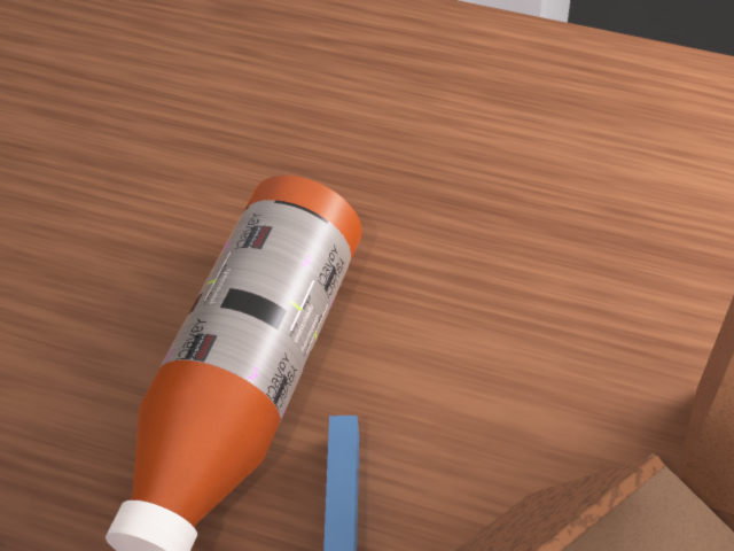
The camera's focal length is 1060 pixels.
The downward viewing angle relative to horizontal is 53°.
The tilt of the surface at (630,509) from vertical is 90°.
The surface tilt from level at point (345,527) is 0°.
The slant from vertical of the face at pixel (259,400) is 35°.
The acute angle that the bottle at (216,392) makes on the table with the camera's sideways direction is 71°.
